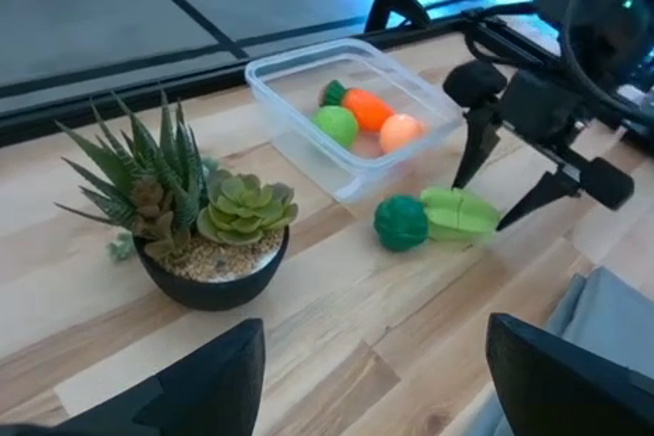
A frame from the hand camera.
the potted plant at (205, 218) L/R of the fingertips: Left
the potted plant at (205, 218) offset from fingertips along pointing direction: 179mm
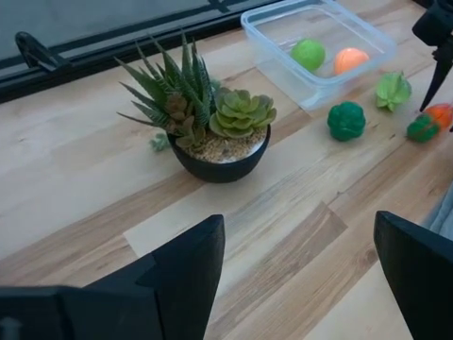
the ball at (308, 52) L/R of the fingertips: Right
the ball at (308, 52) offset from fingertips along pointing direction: 369mm
